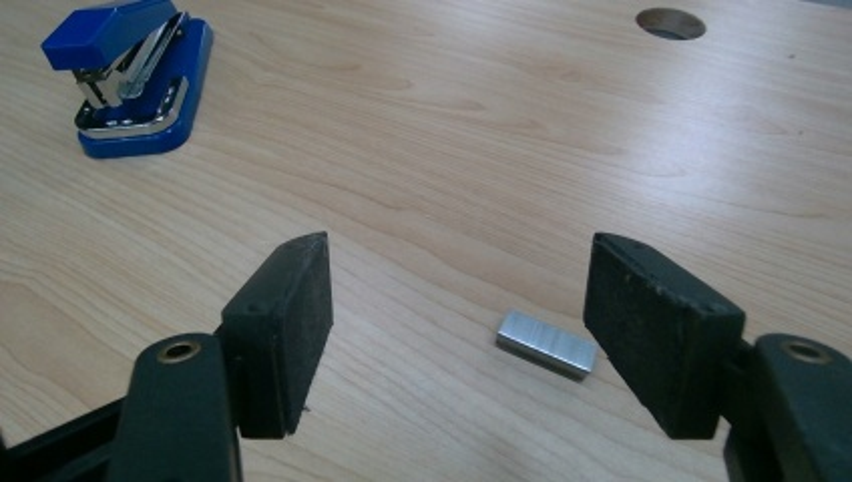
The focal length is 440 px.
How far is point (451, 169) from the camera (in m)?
0.235
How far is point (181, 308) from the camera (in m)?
0.186
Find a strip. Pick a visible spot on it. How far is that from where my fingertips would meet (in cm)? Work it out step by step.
Where the fingertips would meet: pixel (459, 266), depth ≈ 11.2 cm
Strip: pixel (545, 342), depth ≈ 16.6 cm
Forward = object depth - fingertip depth = 16.6 - 11.2 = 5.4 cm
Right of the fingertips ≈ 3.7 cm
Down from the fingertips ≈ 3.2 cm
Straight-line distance = √(forward² + right² + down²) = √(5.4² + 3.7² + 3.2²) = 7.3 cm
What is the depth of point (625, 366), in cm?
8.7
